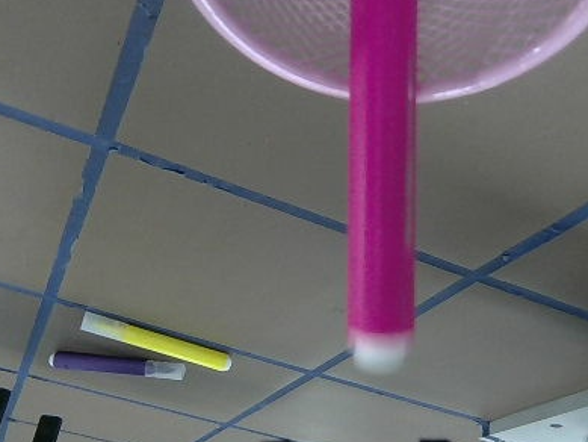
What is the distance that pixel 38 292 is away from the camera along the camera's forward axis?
0.565 m

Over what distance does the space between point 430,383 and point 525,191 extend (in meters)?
0.308

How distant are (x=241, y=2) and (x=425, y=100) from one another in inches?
1.90

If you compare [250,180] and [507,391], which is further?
[507,391]

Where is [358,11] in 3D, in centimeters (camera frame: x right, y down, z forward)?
(1.4, -4.7, 15.7)

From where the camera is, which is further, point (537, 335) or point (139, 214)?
point (537, 335)

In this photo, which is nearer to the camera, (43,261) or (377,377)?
(43,261)

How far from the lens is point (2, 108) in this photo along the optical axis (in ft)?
1.189

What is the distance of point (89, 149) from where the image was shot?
38.2 centimetres

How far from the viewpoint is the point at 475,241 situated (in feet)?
1.341

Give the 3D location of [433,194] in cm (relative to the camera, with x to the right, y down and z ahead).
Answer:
(7.4, -1.4, 37.4)

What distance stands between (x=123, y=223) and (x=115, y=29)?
17.0 centimetres

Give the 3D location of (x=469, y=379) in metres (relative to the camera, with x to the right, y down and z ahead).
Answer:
(0.150, 0.136, 0.600)

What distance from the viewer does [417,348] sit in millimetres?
559

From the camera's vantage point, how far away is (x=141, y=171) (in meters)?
0.394

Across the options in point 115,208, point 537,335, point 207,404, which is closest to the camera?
point 115,208

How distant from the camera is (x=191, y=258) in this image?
47.7 centimetres

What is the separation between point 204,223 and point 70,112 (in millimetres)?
111

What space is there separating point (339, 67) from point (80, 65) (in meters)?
0.199

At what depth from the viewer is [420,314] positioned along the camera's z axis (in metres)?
0.502

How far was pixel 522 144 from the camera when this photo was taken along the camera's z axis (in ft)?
1.085

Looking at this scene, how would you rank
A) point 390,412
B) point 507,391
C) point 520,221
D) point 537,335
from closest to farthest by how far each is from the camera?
point 520,221, point 537,335, point 507,391, point 390,412

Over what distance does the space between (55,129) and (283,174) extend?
12.2 cm
